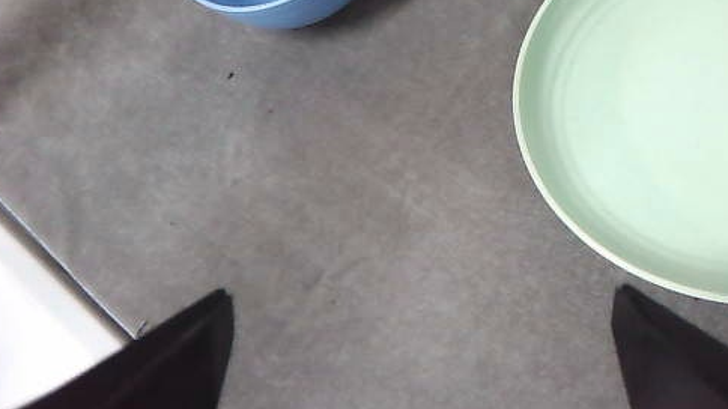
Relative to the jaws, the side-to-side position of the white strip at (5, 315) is 25.4 cm left.
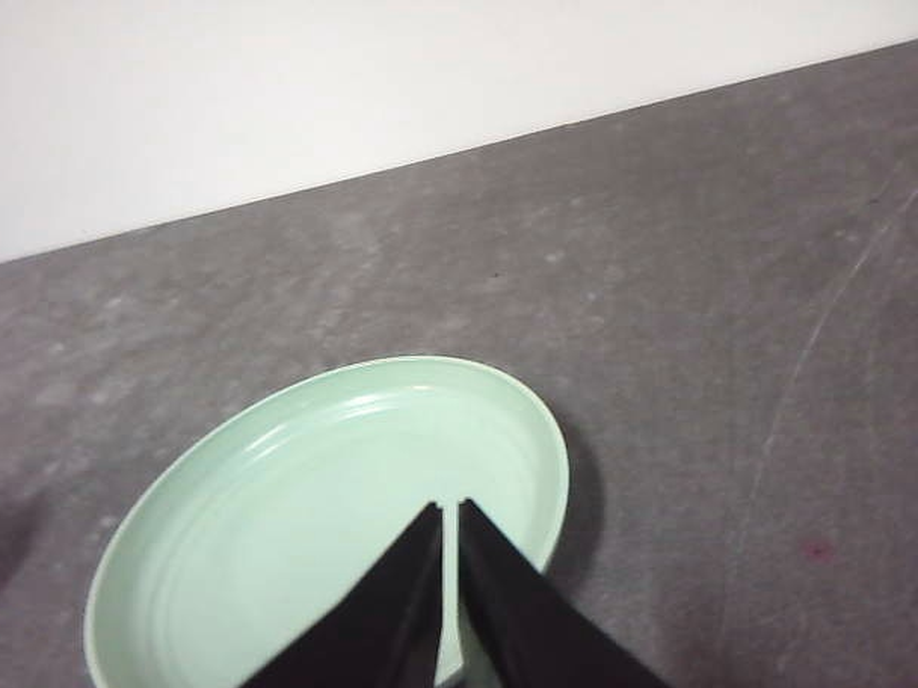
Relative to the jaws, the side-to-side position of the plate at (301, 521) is 6.7 cm left.
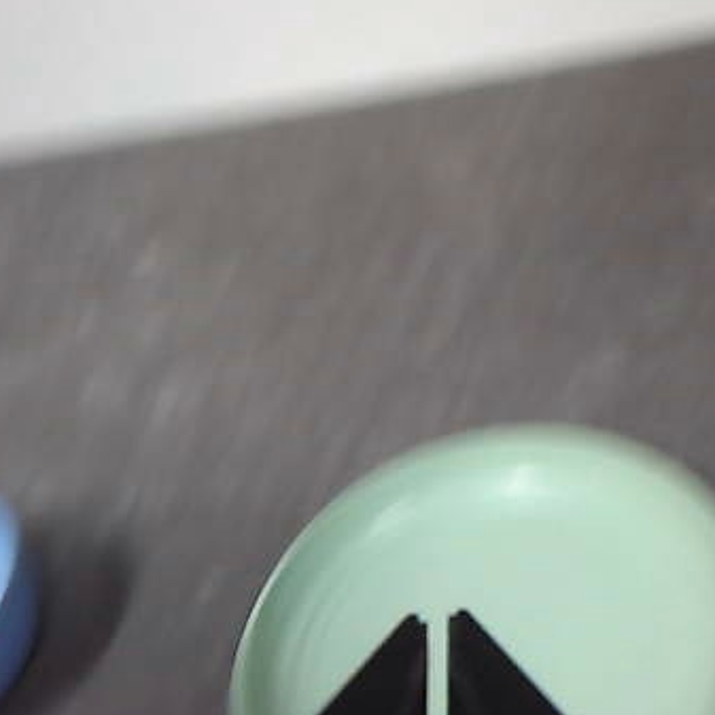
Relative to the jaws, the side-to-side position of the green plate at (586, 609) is 6.0 cm right.
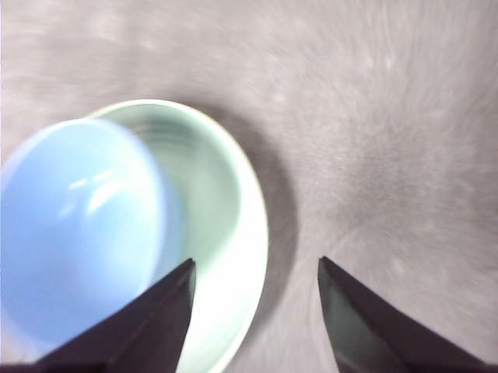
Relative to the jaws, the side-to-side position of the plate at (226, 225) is 2.0 cm left.
